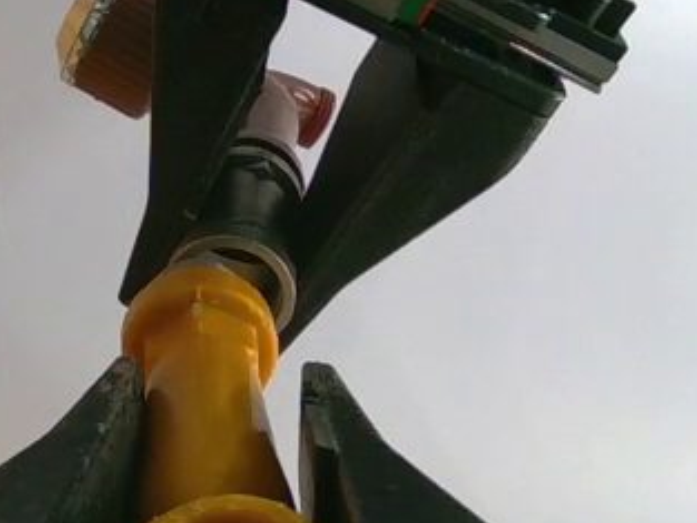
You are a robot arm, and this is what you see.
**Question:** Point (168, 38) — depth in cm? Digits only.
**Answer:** 17.1

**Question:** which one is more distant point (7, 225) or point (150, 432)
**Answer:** point (7, 225)

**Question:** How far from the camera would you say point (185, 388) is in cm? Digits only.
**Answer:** 13.4

